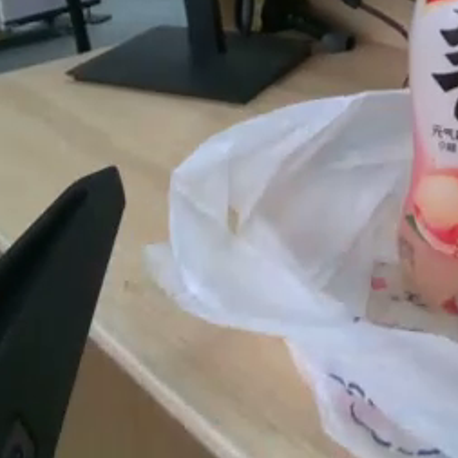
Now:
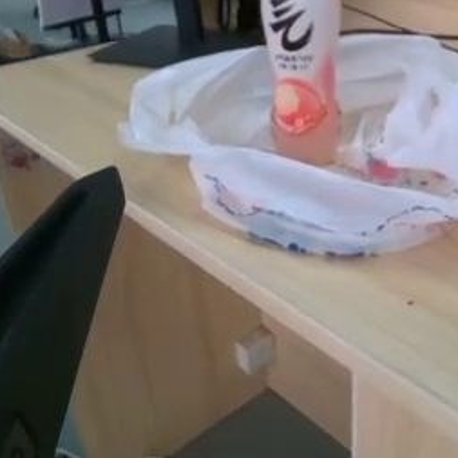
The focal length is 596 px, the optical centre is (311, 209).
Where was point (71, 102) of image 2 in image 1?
[49, 154]
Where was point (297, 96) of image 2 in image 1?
out of view
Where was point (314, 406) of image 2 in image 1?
out of view
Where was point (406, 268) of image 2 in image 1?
out of view
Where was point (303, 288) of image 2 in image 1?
out of view
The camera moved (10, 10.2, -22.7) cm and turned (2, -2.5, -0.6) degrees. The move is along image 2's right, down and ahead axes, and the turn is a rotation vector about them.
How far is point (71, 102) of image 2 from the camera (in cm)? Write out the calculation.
Match in image 1: (49, 154)
Lens distortion: small
Corrected for the turn = (49, 154) rotated by (-2, 2.5, 0.6) degrees = (81, 173)
Parallax in y = 173 − 102 = 71 px
Pixels from centre = 173 − 209 = -36 px
Depth = (focal length × move down − pixels from centre × move ahead) / parallax = (596 × 10.2 − (-36) × (-22.7)) / 71 = (6079.2 − 817.2) / 71 = 5262 / 71 = 74.1 cm
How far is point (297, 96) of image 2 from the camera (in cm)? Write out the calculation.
Match in image 1: out of view, so can't triangulate
Depth ≈ 51.4 cm
